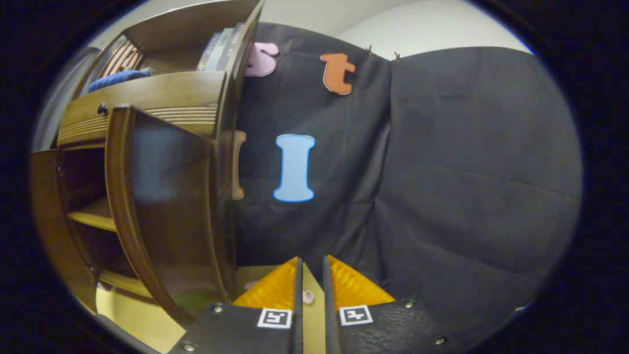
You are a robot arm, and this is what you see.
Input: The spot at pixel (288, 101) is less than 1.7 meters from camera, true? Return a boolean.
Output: true
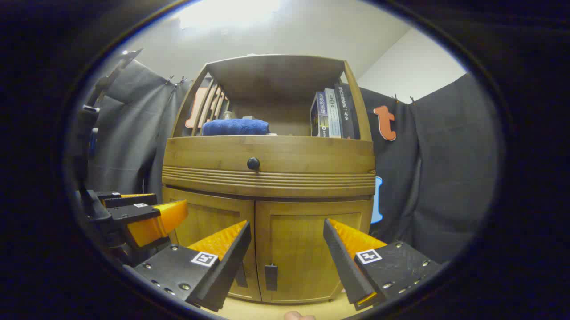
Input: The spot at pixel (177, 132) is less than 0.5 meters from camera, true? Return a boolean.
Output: true
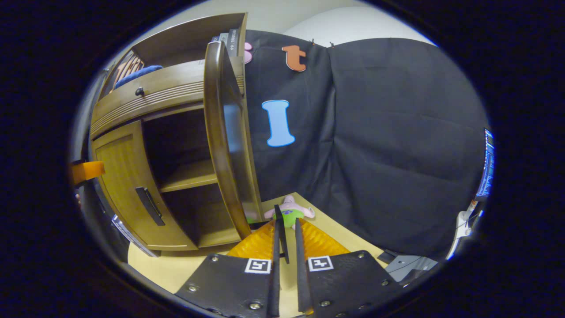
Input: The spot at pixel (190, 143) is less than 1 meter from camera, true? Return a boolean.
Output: true
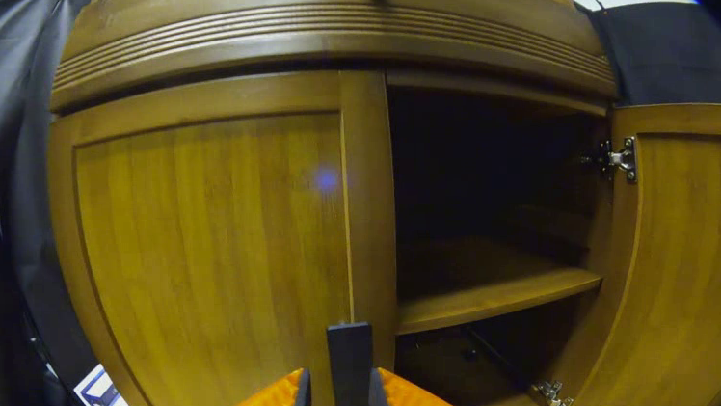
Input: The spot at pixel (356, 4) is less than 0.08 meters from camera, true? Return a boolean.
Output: false
